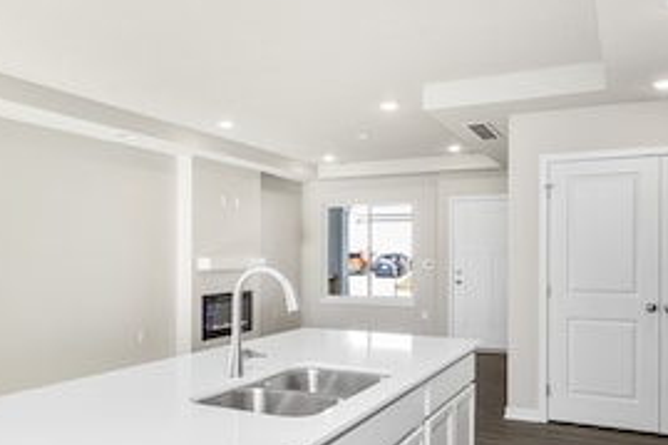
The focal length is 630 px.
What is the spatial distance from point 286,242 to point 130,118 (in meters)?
3.83

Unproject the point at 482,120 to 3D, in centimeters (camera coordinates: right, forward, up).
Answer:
(119, 526, 80)

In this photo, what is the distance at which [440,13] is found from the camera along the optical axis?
3.46 meters

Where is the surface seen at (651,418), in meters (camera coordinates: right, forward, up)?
(2.30, 4.61, -1.46)

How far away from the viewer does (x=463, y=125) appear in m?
5.44

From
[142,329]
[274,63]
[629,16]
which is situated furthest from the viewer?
[142,329]

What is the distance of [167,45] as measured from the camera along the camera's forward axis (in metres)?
3.87

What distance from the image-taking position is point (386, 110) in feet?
18.9

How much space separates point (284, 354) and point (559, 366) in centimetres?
303

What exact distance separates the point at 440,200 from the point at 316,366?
631 cm

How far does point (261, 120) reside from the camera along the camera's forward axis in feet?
20.0

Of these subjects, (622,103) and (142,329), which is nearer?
(622,103)

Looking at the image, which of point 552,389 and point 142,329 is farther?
point 142,329

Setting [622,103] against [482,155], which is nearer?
[622,103]

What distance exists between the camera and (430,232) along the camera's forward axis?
8.70m

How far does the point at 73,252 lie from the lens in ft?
18.7

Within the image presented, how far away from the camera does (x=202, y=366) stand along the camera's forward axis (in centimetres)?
240

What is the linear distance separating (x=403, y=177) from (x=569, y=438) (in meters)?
4.95

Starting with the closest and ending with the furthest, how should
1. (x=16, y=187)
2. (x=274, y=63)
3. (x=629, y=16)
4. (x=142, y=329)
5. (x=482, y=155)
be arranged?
(x=629, y=16), (x=274, y=63), (x=16, y=187), (x=142, y=329), (x=482, y=155)

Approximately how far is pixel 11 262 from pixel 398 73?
11.5ft

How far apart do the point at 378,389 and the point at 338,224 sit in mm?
7510

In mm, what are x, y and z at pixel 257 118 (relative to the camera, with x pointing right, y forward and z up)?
(-749, 5998, 954)

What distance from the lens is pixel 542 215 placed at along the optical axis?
4946mm
